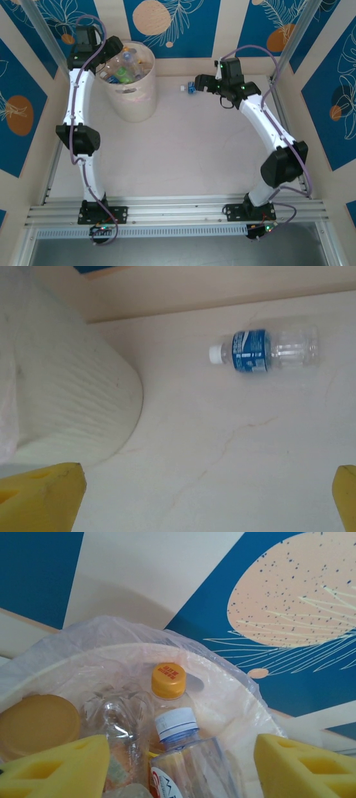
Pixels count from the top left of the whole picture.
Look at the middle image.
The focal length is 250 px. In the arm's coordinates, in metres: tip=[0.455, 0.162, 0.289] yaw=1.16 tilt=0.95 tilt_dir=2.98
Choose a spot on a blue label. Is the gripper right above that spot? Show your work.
Blue label: pixel (249, 349)
Going straight down, the gripper lands at: (275, 497)
Offset right in the image ~ -0.010 m
Offset up in the image ~ 0.189 m
Image right, in the arm's axes = (cos(yaw), sin(yaw)) = (cos(1.16), sin(1.16)) = (0.399, 0.917)
Image up, in the arm's axes = (-sin(yaw), cos(yaw)) = (-0.917, 0.399)
Move = offset right * image right + offset up * image up = -0.010 * (0.399, 0.917) + 0.189 * (-0.917, 0.399) = (-0.177, 0.066) m
New position = tip + move = (0.455, 0.162) + (-0.177, 0.066) = (0.278, 0.228) m
Length of the move = sqrt((-0.177)**2 + 0.066**2) = 0.189 m
Lined up (within 0.02 m)? 0.189 >= 0.02, so no
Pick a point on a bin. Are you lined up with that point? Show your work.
Bin: pixel (70, 400)
Going straight down, the gripper lands at: (275, 497)
Offset right in the image ~ -0.217 m
Offset up in the image ~ 0.104 m
Image right, in the arm's axes = (cos(yaw), sin(yaw)) = (cos(1.16), sin(1.16)) = (0.399, 0.917)
Image up, in the arm's axes = (-sin(yaw), cos(yaw)) = (-0.917, 0.399)
Move = offset right * image right + offset up * image up = -0.217 * (0.399, 0.917) + 0.104 * (-0.917, 0.399) = (-0.182, -0.157) m
New position = tip + move = (0.455, 0.162) + (-0.182, -0.157) = (0.273, 0.005) m
Length of the move = sqrt((-0.182)**2 + (-0.157)**2) = 0.240 m
Lined up (within 0.02 m)? 0.240 >= 0.02, so no
